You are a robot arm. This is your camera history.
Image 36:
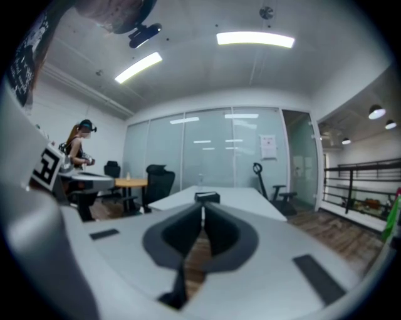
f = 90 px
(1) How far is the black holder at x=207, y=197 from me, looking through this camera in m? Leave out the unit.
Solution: 0.74
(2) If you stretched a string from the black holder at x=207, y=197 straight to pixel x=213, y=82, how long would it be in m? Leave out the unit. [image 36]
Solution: 2.64
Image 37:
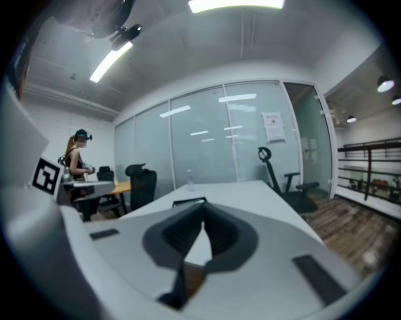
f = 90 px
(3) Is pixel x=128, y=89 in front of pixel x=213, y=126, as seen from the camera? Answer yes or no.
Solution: No
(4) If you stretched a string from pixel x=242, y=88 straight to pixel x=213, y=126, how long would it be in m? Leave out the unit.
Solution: 0.86
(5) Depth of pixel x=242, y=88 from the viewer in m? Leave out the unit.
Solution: 1.33
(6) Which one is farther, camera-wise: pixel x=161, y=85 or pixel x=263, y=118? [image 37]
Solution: pixel x=161, y=85
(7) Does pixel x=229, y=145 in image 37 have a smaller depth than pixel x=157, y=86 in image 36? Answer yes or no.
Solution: Yes
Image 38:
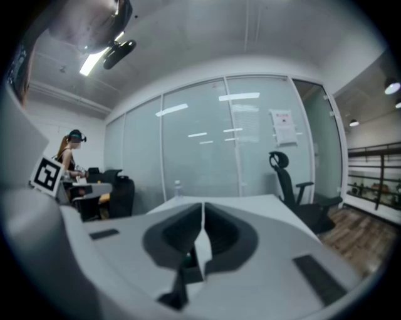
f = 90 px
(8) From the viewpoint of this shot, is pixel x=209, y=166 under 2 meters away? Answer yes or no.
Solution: Yes
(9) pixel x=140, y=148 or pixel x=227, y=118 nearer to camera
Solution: pixel x=227, y=118
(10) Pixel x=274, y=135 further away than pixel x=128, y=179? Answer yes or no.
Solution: Yes
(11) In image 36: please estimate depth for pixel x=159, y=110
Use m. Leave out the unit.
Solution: 2.35
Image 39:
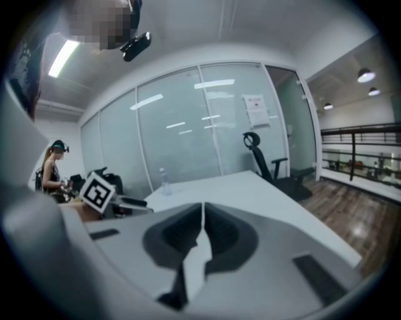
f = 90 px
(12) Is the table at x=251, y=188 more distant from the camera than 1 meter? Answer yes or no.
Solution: No
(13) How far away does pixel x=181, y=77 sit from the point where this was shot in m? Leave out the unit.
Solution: 1.14
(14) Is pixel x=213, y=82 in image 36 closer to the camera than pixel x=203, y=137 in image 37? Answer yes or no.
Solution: No
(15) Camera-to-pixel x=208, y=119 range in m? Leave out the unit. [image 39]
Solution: 1.19
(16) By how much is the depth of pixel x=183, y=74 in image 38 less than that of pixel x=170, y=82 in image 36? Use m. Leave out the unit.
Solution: 0.95
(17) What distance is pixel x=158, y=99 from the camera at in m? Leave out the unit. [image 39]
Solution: 1.19
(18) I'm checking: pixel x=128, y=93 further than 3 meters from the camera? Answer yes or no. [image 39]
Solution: No
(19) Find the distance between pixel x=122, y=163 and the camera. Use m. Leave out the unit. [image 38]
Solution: 1.64
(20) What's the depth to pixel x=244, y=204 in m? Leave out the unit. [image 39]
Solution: 0.43
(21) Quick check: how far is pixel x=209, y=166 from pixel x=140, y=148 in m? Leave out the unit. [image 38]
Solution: 1.29
